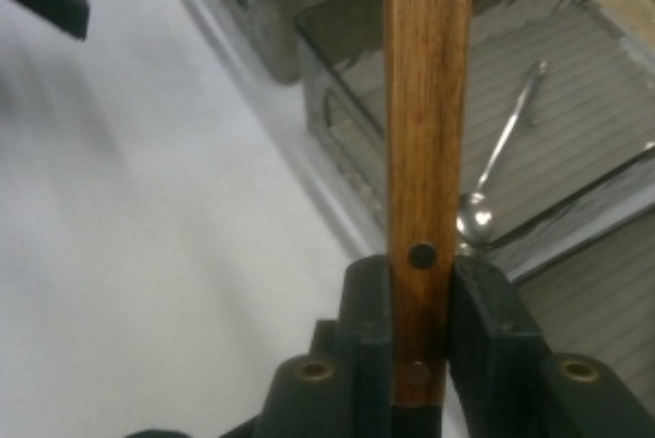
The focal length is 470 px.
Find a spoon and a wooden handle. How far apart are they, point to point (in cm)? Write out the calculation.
Spoon: pixel (473, 221), depth ≈ 27.8 cm
Wooden handle: pixel (425, 22), depth ≈ 7.4 cm
Difference across the image ≈ 5.0 cm
Depth difference = 27.8 − 7.4 = 20.4 cm
Total distance = √(difference across the image² + depth difference²) = √(5.0² + 20.4²) = 21.0 cm
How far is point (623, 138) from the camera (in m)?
0.316
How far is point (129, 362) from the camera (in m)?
0.231
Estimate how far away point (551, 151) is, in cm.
30.6
